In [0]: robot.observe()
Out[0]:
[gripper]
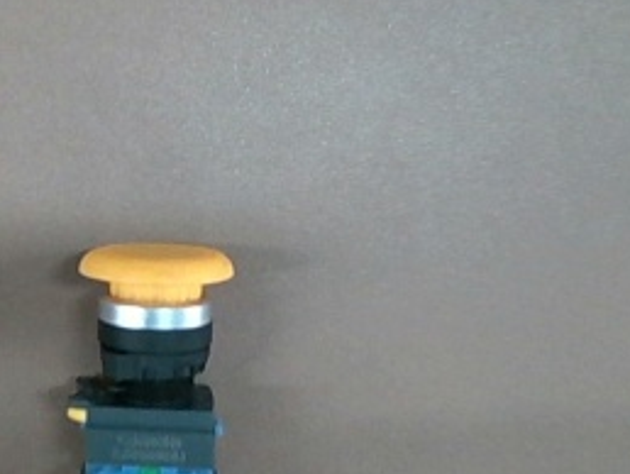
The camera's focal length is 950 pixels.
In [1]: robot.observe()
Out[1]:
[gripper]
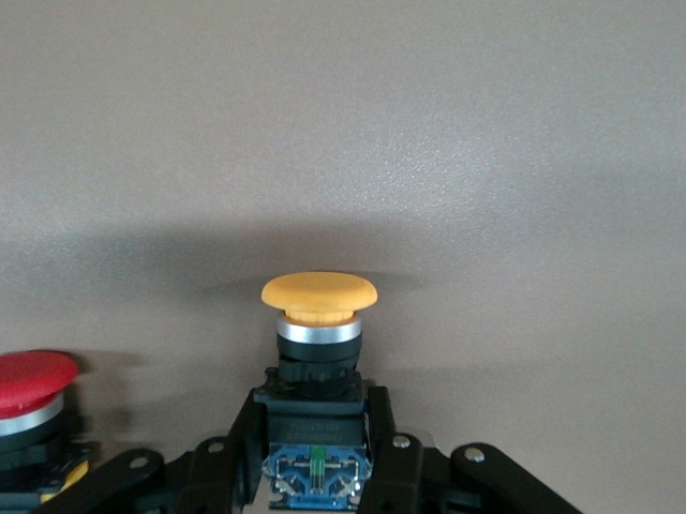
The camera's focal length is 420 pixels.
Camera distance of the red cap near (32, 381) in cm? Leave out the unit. 14.1
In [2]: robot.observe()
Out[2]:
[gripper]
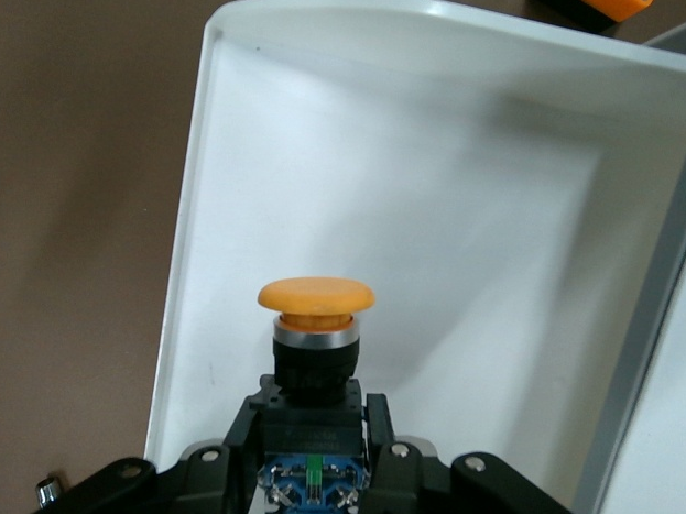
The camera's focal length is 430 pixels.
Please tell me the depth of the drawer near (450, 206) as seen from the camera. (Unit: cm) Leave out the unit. 19.0
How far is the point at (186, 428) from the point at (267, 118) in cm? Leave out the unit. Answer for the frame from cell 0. 8.6
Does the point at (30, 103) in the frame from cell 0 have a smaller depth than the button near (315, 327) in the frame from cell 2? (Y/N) N
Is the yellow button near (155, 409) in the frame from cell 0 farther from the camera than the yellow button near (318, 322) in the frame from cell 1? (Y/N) Y
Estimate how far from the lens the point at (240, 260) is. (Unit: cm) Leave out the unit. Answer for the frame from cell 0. 26.0
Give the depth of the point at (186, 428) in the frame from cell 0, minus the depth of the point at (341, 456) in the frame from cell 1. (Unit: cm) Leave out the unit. 9.5
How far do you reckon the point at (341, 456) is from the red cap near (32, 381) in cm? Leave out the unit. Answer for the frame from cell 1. 10.9
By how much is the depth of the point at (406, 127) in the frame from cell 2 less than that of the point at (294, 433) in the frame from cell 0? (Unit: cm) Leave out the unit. 8.1
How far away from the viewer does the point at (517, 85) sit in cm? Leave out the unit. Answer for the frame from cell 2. 16.7
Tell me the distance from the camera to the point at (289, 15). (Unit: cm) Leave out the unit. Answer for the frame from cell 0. 25.8
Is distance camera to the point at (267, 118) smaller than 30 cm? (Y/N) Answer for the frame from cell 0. Y
